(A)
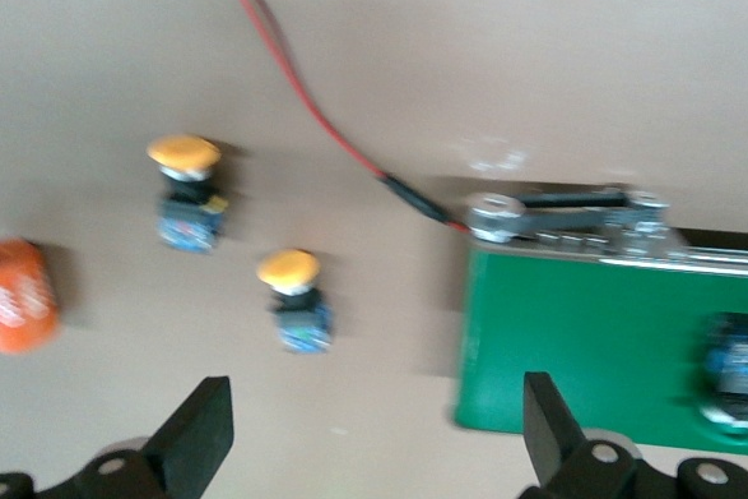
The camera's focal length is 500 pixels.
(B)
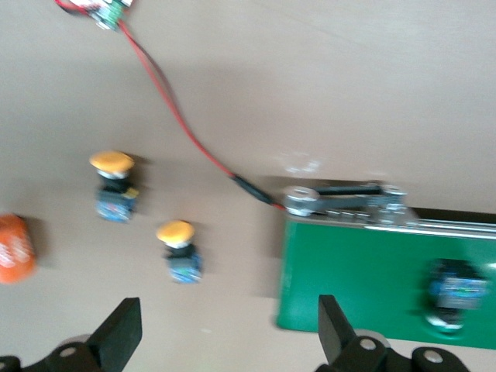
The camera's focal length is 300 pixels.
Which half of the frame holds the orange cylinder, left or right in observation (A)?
Left
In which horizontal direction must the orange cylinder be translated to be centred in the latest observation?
Right
